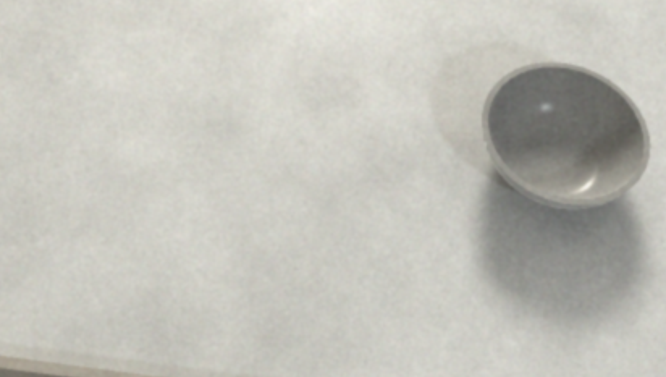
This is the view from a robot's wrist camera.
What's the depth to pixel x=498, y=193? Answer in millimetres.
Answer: around 466 mm
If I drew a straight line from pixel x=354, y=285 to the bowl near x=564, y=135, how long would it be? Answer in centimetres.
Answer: around 13.2 cm
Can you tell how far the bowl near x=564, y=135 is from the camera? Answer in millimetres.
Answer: around 482 mm
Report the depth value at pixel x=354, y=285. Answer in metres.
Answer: around 0.436 m
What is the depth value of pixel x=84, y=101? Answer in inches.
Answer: around 18.7 in
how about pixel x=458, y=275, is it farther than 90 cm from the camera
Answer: no
